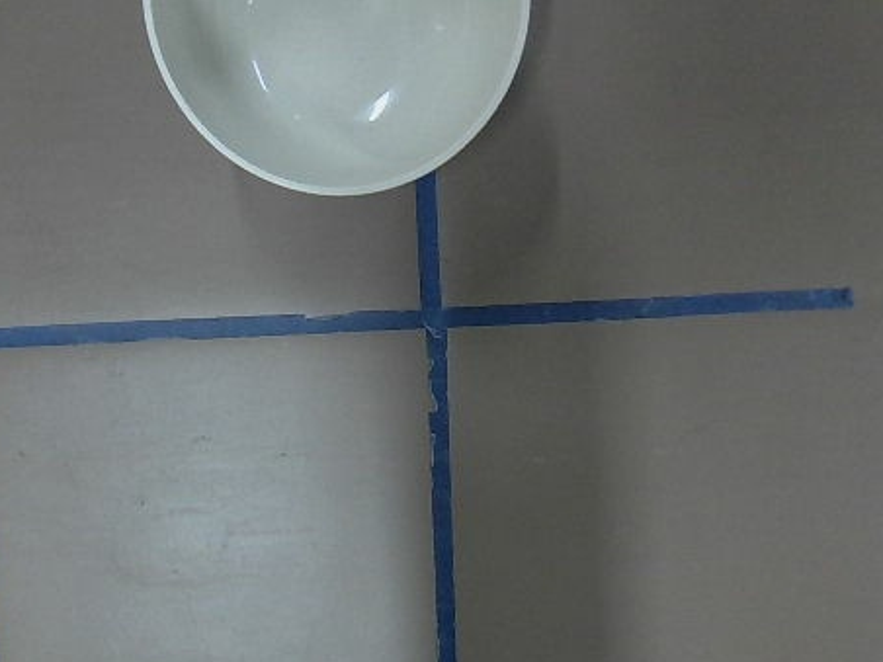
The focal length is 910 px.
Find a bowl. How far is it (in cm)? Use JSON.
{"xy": [335, 79], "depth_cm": 40.1}
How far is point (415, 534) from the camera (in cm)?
43.4
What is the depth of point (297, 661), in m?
0.44
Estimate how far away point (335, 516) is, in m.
0.43
